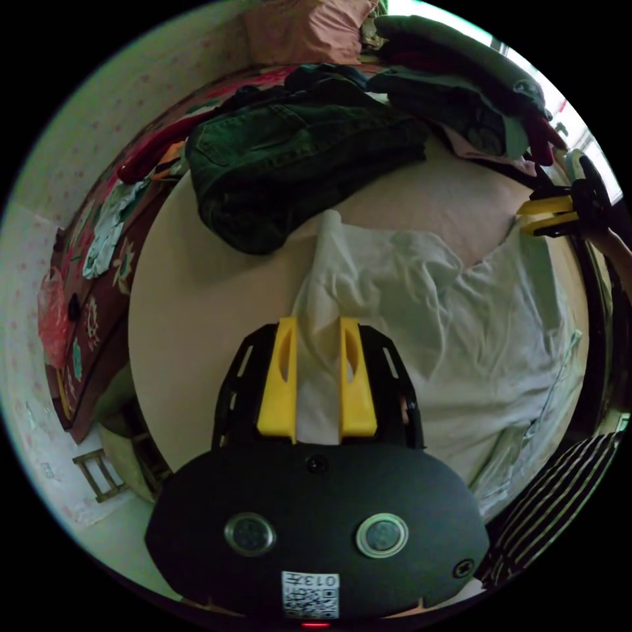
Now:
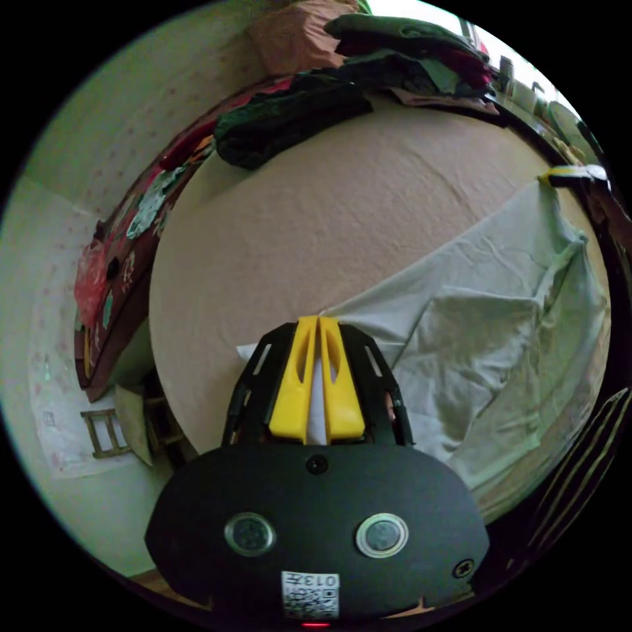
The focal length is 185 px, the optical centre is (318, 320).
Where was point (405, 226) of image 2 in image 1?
[461, 387]
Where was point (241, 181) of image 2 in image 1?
[243, 267]
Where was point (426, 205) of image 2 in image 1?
[481, 355]
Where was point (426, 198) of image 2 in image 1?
[483, 345]
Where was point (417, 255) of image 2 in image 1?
[463, 415]
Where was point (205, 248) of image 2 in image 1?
[213, 384]
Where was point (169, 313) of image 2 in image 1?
[185, 447]
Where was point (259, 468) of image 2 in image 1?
on the gripper
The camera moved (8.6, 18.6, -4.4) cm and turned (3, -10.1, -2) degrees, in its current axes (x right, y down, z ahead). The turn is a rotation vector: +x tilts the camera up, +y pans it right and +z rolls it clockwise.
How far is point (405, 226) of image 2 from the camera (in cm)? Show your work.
Same point in image 1: (461, 387)
Lens distortion: too large to triangulate
Estimated depth: about 17.0 cm
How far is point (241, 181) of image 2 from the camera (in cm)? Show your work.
Same point in image 1: (243, 267)
Lens distortion: too large to triangulate
Estimated depth: about 24.7 cm
